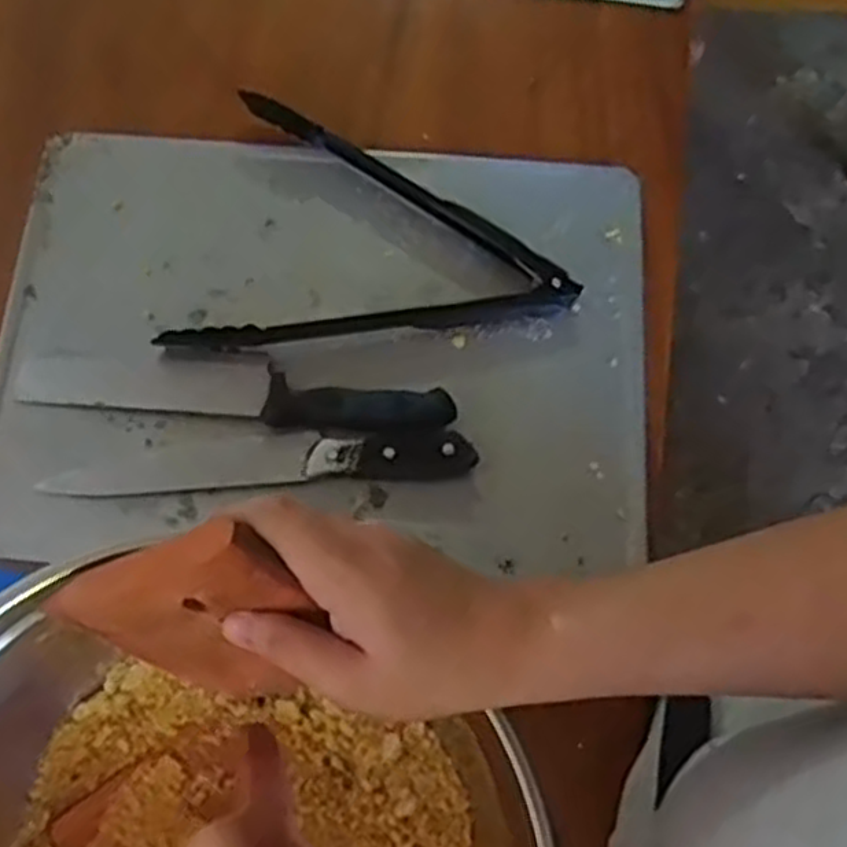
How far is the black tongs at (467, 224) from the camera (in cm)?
65.2
